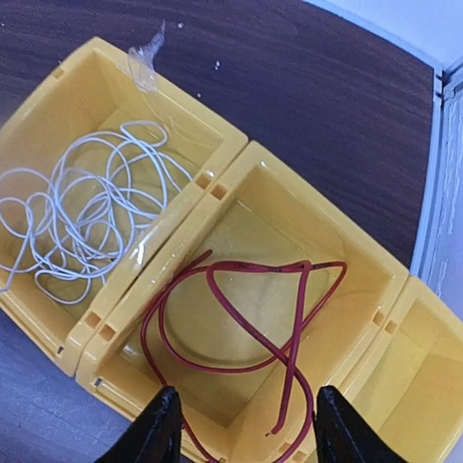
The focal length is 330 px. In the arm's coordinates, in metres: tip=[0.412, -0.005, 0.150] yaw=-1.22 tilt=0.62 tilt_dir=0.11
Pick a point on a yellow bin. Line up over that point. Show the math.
Yellow bin: at (89, 95)
Spot straight below the gripper: (215, 341)
Error right in the picture ≈ -0.089 m
Error up in the picture ≈ 0.161 m
Picture right, in the arm's axes = (cos(yaw), sin(yaw)) = (cos(-1.22), sin(-1.22)) = (0.344, -0.939)
Picture up, in the arm's axes = (-sin(yaw), cos(yaw)) = (0.939, 0.344)
Move = error right * picture right + error up * picture up = -0.089 * (0.344, -0.939) + 0.161 * (0.939, 0.344) = (0.121, 0.139) m
Goal = tip + move = (0.412, -0.005) + (0.121, 0.139) = (0.533, 0.134) m
Length of the move = sqrt(0.121^2 + 0.139^2) = 0.184 m
Lined up already (within 0.02 m)? 0.184 >= 0.02, so no
